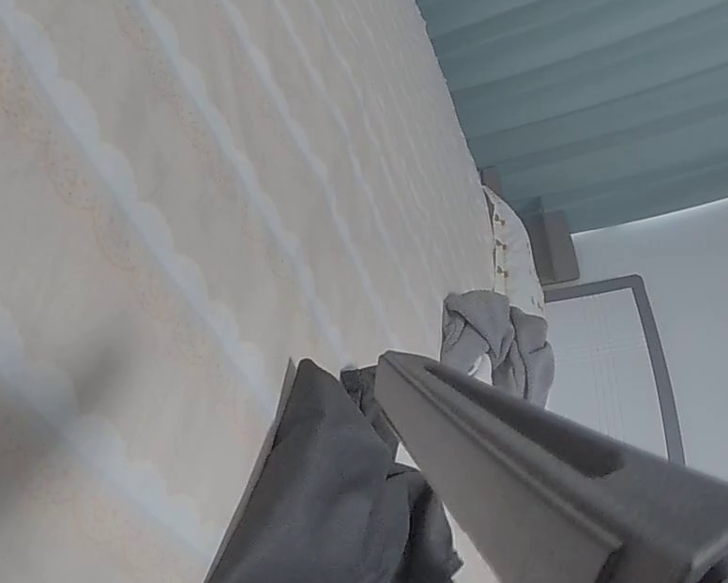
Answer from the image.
Going straight from the surface at <596, 53> to the surface at <55, 406> covers 177.0 centimeters.
The surface at <301, 18> is more remote from the camera than the surface at <135, 331> by 18.0 centimeters.
The surface at <170, 418> sits 18.4 centimeters from the camera.
A string stretched from the surface at <170, 418> to the surface at <301, 18> would measure 31.1 centimeters.
The distance between the lens and the surface at <511, 63> is 154.1 centimeters.
The range from the camera to the surface at <341, 59> is 42.4 centimeters.
